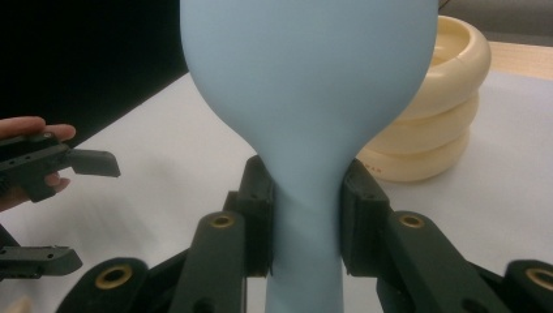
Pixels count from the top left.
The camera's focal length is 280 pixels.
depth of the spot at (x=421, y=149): 198 mm
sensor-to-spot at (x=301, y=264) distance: 83 mm
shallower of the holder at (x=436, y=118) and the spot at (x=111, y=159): The holder at (x=436, y=118)
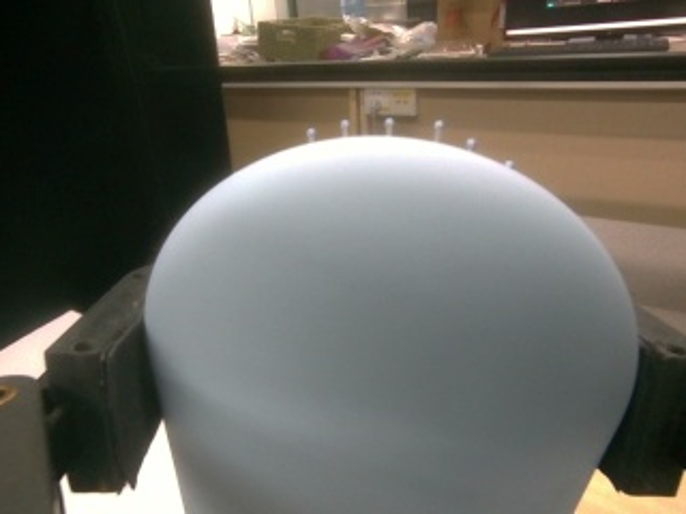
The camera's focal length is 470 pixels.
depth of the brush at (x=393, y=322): 66 mm
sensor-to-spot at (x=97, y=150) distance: 1203 mm
